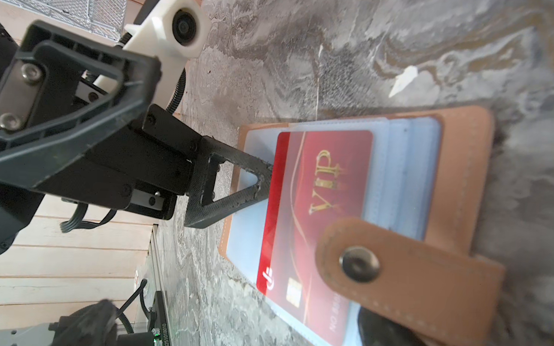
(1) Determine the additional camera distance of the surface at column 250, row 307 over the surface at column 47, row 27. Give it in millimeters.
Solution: About 106 millimeters.
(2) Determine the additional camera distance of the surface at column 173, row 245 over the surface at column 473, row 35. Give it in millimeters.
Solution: About 307 millimeters.
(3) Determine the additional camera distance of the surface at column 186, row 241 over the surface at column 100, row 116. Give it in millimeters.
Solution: About 257 millimeters.
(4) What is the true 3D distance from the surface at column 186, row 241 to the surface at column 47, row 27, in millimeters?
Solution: About 300 millimeters.
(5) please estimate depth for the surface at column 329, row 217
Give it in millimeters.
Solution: About 117 millimeters.
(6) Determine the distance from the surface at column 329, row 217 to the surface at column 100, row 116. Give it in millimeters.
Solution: About 100 millimeters.
